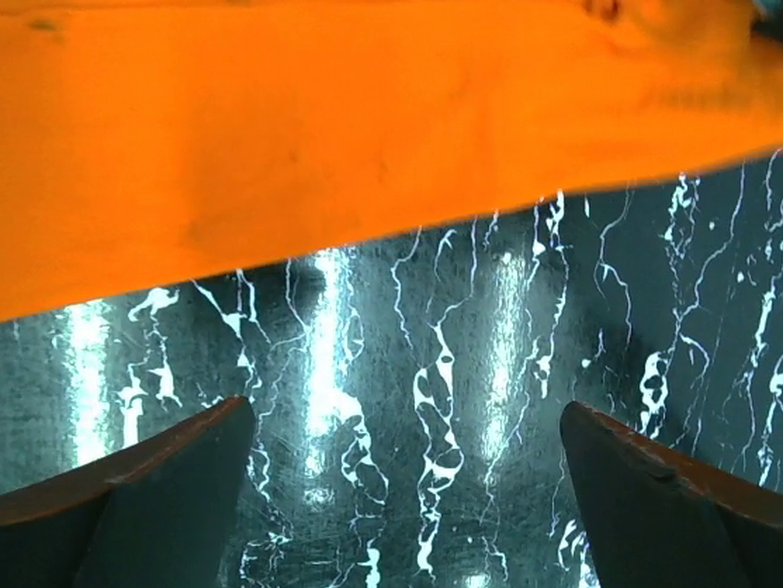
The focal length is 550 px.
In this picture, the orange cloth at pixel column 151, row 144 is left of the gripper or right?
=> From what I can see, left.
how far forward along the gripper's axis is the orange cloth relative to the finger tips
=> 5.2 in or so.
